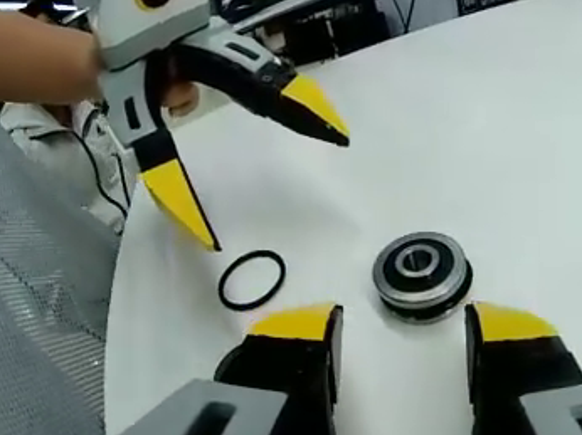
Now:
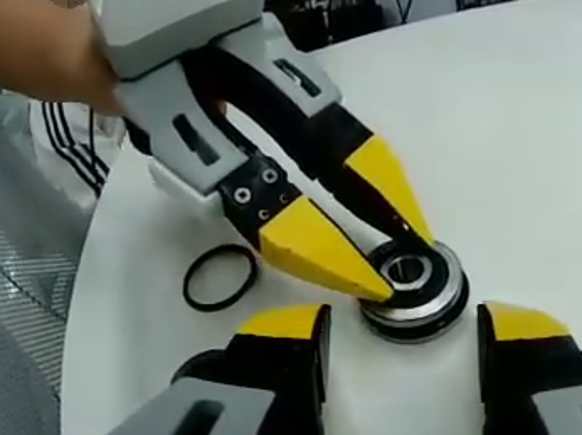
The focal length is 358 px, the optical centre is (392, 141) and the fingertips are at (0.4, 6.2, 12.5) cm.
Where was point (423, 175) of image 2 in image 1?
[428, 177]
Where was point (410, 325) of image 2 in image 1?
[420, 306]
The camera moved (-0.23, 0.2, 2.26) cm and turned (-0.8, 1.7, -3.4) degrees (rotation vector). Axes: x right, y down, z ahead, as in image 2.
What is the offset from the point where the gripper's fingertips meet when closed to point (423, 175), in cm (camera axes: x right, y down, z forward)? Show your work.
Same point in image 1: (428, 177)
Lens distortion: small
Without the rotation = (428, 177) rotated by (0.8, -1.7, 3.4) degrees = (415, 174)
Shift in x = 415 - 423 = -8 px, too small to triangulate
Depth by eye ≈ 21.1 cm
Right of the camera = (x - centre x) · depth / focal length = (423 - 392) · 21.1 / 358 = 1.8 cm
Down from the camera = (y - centre y) · depth / focal length = (175 - 141) · 21.1 / 358 = 2.0 cm
From the fingertips = (right, down, depth) - fingertips = (1.8, 2.0, 21.1) - (0.4, 6.2, 12.5) = (1.4, -4.2, 8.6) cm
If I closed now, would that point be between the fingertips? no
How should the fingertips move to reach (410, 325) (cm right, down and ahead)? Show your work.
Same point in image 1: (420, 306)
Lens distortion: too large to triangulate
Depth by eye ≈ 11.2 cm
Right of the camera ≈ 0.6 cm
Down from the camera ≈ 6.4 cm
From the fingertips = (right, down, depth) - fingertips = (0.6, 6.4, 11.2) - (0.4, 6.2, 12.5) = (0.2, 0.2, -1.3) cm
If I closed now, would that point be between the fingertips? yes
